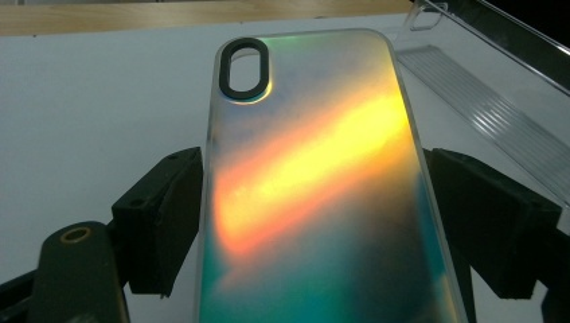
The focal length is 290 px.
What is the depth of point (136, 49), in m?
0.277
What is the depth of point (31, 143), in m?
0.192
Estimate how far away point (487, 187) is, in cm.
7.8
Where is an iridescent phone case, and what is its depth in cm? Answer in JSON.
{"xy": [326, 249], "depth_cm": 7.5}
